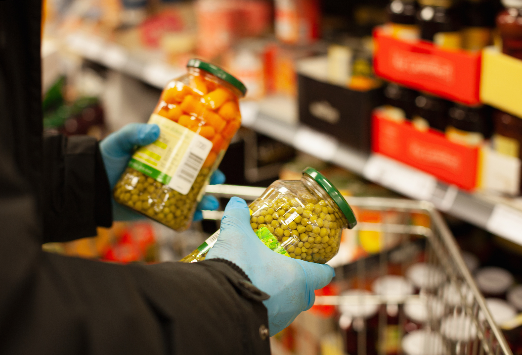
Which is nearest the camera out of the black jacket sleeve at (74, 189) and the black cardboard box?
black jacket sleeve

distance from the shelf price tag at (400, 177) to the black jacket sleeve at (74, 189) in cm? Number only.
47.7

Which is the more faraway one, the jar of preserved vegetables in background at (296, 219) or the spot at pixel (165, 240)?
spot at pixel (165, 240)

